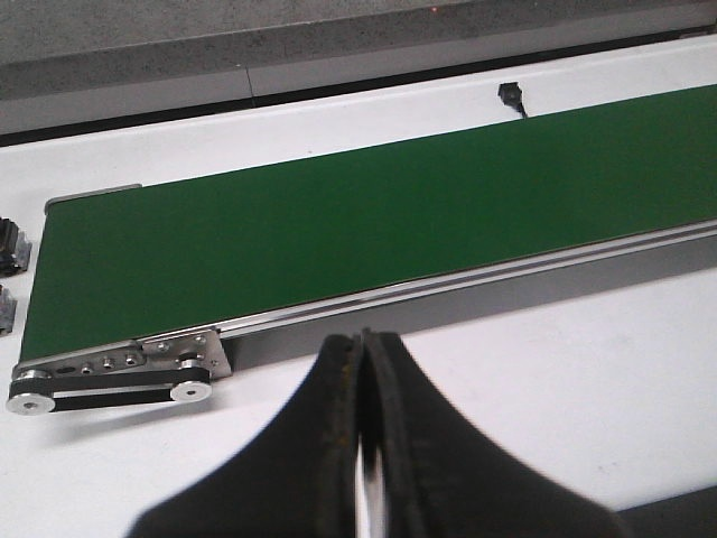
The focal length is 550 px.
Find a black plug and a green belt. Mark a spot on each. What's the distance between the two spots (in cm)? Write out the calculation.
Black plug: pixel (512, 98), depth: about 62.0 cm
Green belt: pixel (370, 224), depth: about 42.9 cm
Difference in the image plane: about 22.1 cm
Depth difference = 62.0 - 42.9 = 19.1 cm
Total distance = sqrt(difference in the image plane^2 + depth difference^2) = sqrt(22.1^2 + 19.1^2) = 29.2 cm
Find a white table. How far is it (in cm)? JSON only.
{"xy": [560, 382], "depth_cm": 41.3}
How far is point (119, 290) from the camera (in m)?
0.396
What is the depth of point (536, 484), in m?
0.066
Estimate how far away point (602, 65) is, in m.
0.671
